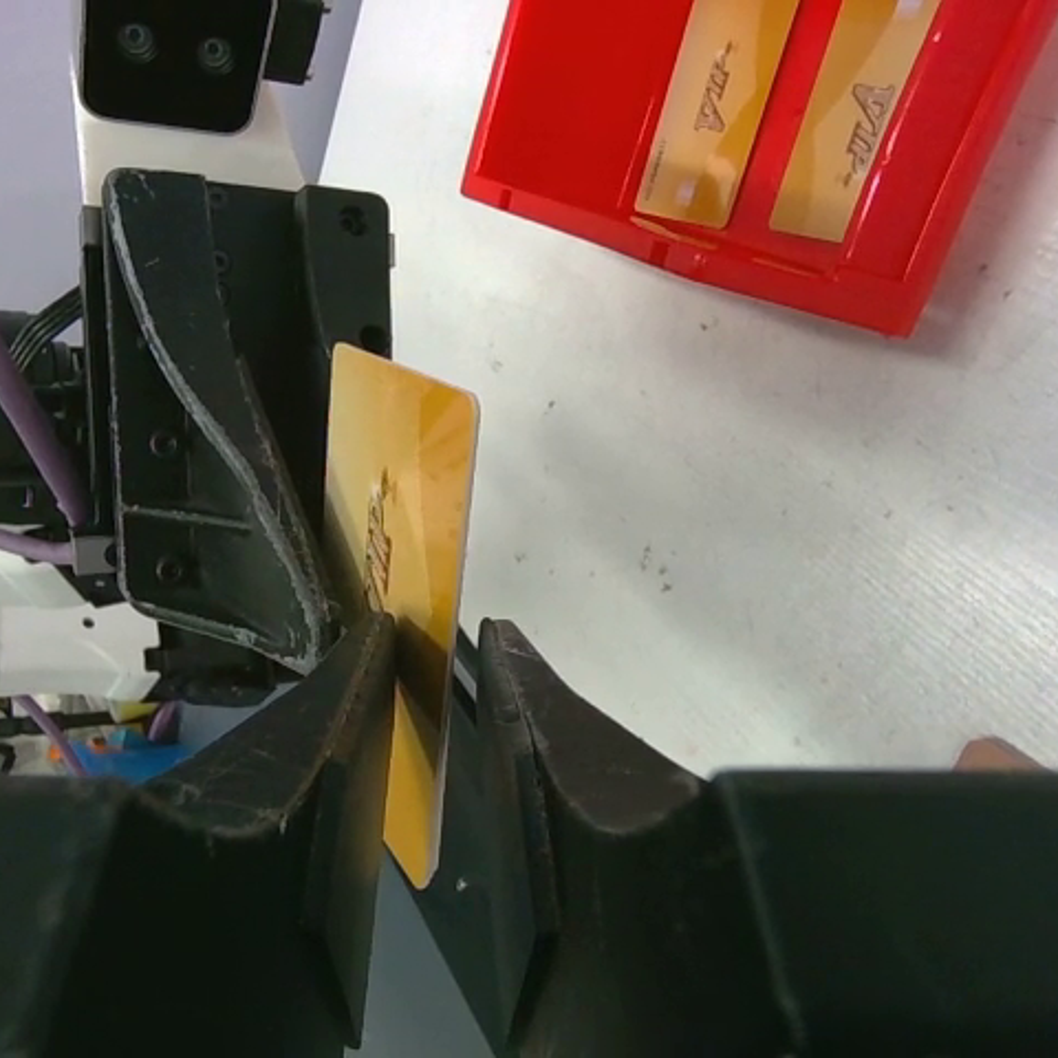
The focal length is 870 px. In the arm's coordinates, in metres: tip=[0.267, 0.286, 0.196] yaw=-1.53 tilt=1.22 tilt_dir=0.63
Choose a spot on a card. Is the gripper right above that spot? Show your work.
Card: pixel (400, 479)
Where the gripper would land: (992, 600)
Gap right in the image: about 0.005 m (as if seen from straight overhead; perspective puts the point's pixel left of the landing spot)
Gap up in the image: about 0.026 m
Image right, in the arm's axes = (cos(yaw), sin(yaw)) = (cos(-1.53), sin(-1.53)) = (0.041, -0.999)
Image up, in the arm's axes = (-sin(yaw), cos(yaw)) = (0.999, 0.041)
Move = gap right * image right + gap up * image up = 0.005 * (0.041, -0.999) + 0.026 * (0.999, 0.041) = (0.026, -0.004) m
New position = tip + move = (0.267, 0.286) + (0.026, -0.004) = (0.293, 0.282) m
Length of the move = sqrt(0.026^2 + (-0.004)^2) = 0.026 m
Lined up (within 0.02 m)? 0.026 >= 0.02, so no
